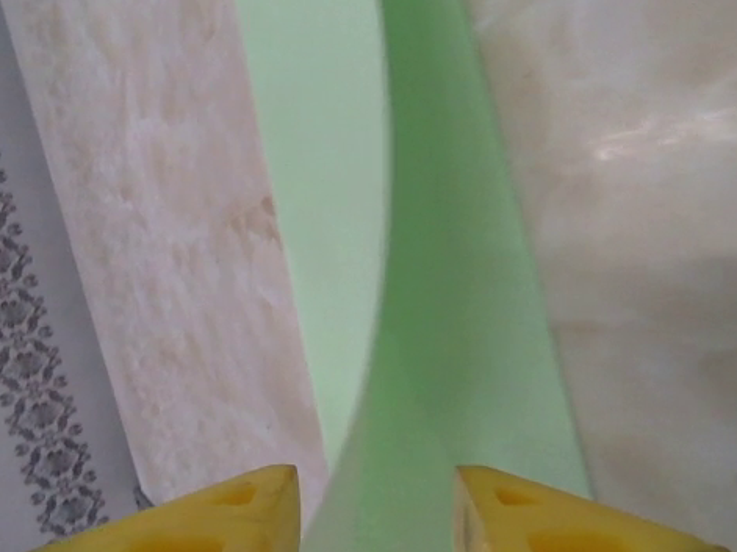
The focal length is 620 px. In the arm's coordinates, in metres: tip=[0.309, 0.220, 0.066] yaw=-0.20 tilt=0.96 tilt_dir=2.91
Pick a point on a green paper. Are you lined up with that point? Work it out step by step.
Green paper: pixel (410, 272)
Going straight down, the gripper lands at: (606, 372)
Offset right in the picture ≈ -0.060 m
Offset up in the picture ≈ 0.000 m
Picture right, in the arm's axes = (cos(yaw), sin(yaw)) = (cos(-0.20), sin(-0.20)) = (0.980, -0.199)
Picture up, in the arm's axes = (-sin(yaw), cos(yaw)) = (0.199, 0.980)
Move = offset right × picture right + offset up × picture up = -0.060 × (0.980, -0.199) + 0.000 × (0.199, 0.980) = (-0.059, 0.012) m
New position = tip + move = (0.309, 0.220) + (-0.059, 0.012) = (0.250, 0.232) m
Length of the move = √((-0.059)² + 0.012²) = 0.060 m
Lined up (within 0.02 m)? 0.060 ≥ 0.02, so no
